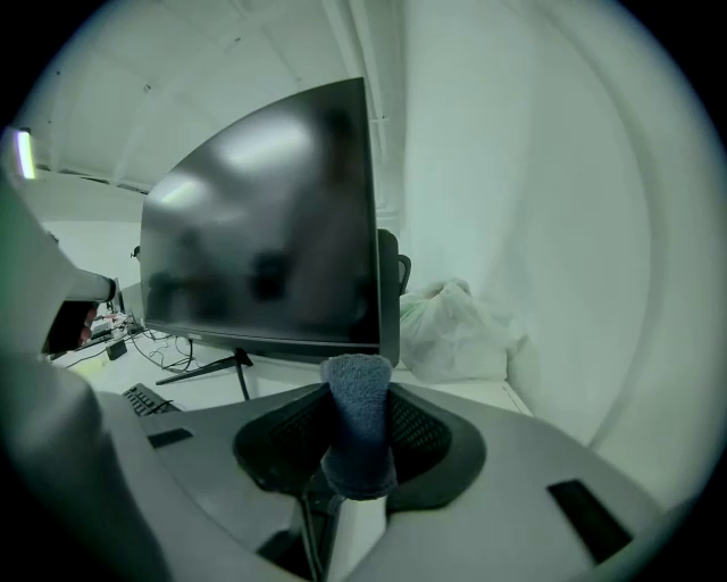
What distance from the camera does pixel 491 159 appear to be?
0.891ft

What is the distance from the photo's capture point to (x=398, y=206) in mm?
2864

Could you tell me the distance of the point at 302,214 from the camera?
16.2cm

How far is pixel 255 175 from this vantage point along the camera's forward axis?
0.16 metres

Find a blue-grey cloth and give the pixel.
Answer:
(360, 431)

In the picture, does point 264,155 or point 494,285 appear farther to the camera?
point 494,285

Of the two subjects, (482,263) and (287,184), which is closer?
(287,184)

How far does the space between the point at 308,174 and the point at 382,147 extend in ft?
9.68

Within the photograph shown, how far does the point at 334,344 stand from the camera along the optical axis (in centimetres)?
18.9

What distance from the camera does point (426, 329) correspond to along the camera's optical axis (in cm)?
31.7

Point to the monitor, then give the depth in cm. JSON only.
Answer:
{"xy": [274, 244], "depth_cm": 17.1}

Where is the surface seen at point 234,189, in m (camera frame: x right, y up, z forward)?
(-0.161, 0.135, 0.163)

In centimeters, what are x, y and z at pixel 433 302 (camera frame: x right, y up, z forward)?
(14.2, -1.1, 33.5)

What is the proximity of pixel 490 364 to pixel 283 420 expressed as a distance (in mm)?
348

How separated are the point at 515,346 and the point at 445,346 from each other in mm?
128

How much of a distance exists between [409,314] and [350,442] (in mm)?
301

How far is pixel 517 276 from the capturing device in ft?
0.81

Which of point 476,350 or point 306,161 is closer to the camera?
point 306,161

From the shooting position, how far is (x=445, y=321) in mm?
301
